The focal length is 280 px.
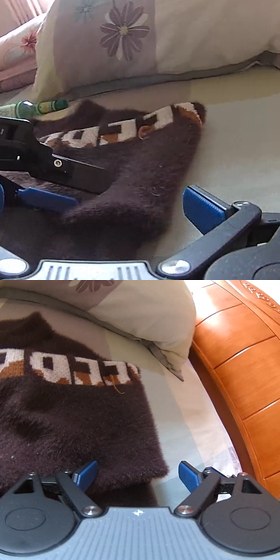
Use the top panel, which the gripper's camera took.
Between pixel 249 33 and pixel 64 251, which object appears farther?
pixel 249 33

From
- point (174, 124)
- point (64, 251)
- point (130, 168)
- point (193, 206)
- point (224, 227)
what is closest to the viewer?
point (224, 227)

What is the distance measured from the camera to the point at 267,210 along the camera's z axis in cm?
21.1

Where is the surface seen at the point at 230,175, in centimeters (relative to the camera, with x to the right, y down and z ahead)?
(9.0, 3.5, 26.4)

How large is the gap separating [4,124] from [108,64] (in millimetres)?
390

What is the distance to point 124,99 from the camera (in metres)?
0.52

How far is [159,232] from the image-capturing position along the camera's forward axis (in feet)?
0.75

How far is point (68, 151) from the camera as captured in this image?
352 mm

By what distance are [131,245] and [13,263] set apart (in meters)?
0.17

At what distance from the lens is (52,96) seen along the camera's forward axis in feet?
2.05

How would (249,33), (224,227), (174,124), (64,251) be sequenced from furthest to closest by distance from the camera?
(249,33)
(174,124)
(64,251)
(224,227)

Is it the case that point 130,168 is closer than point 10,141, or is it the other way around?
point 10,141

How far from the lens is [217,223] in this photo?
0.10 metres

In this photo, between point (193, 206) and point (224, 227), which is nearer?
point (224, 227)

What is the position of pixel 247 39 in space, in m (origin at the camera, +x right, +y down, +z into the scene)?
(0.179, -0.156, 0.407)

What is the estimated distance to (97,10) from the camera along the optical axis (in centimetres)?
51.0

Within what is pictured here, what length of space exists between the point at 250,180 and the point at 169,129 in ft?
0.36

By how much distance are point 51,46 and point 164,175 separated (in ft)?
1.50

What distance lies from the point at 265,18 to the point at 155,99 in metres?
0.23

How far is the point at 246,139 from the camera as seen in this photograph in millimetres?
302

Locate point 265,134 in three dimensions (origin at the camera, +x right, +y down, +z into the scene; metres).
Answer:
(0.144, -0.004, 0.296)

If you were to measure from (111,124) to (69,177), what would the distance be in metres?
0.18

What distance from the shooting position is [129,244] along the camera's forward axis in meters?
0.21
